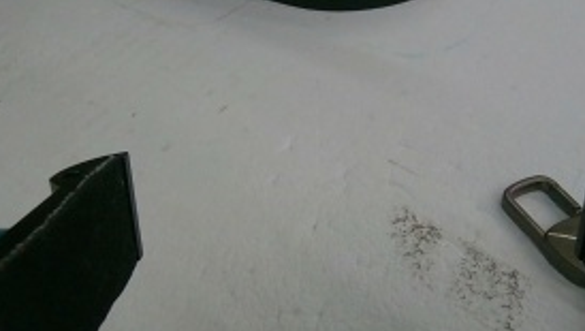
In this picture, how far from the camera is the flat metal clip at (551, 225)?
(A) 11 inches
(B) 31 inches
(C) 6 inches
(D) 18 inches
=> C
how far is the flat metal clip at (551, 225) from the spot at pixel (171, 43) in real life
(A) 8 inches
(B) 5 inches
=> A
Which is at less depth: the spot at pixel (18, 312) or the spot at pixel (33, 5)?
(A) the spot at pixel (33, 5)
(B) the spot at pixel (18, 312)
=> B
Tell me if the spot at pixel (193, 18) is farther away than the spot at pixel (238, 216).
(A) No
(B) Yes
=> B
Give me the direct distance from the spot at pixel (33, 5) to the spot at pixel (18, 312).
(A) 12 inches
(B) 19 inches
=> A
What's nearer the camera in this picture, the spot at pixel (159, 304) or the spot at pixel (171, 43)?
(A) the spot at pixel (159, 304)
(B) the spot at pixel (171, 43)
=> A
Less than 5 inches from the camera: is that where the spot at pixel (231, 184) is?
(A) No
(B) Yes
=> A
